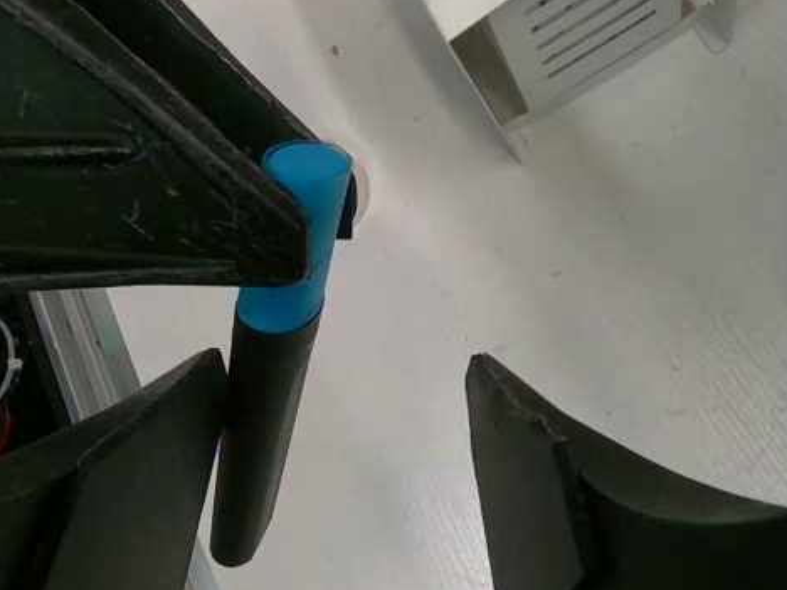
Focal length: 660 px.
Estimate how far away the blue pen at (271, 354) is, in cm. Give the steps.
Actual span ≈ 1.6 cm
Edges: (232, 347), (309, 361)
Span in the image = √((309 - 232)² + (361 - 347)²) = 78 px
Distance = focal length · actual span / span in the image = 660 · 1.6 / 78 = 13.5 cm
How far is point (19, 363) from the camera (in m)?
0.432
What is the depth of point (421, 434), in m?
0.333
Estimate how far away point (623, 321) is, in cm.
30.4
